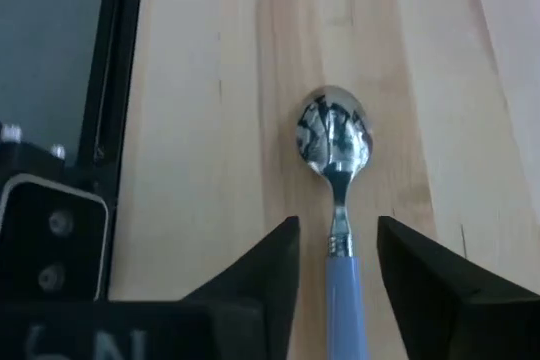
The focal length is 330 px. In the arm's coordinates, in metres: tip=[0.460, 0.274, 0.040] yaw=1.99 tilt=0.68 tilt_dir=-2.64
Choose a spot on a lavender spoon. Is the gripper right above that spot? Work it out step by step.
Lavender spoon: at (337, 200)
Where the gripper would land: (345, 238)
Offset right in the image ≈ -0.003 m
Offset up in the image ≈ 0.015 m
Image right, in the arm's axes = (cos(yaw), sin(yaw)) = (cos(1.99), sin(1.99)) = (-0.407, 0.913)
Image up, in the arm's axes = (-sin(yaw), cos(yaw)) = (-0.913, -0.407)
Move = offset right × image right + offset up × image up = -0.003 × (-0.407, 0.913) + 0.015 × (-0.913, -0.407) = (-0.012, -0.009) m
Goal = tip + move = (0.460, 0.274) + (-0.012, -0.009) = (0.448, 0.265) m
Length of the move = √((-0.012)² + (-0.009)²) = 0.015 m
Lined up (within 0.02 m)? 0.015 < 0.02, so yes
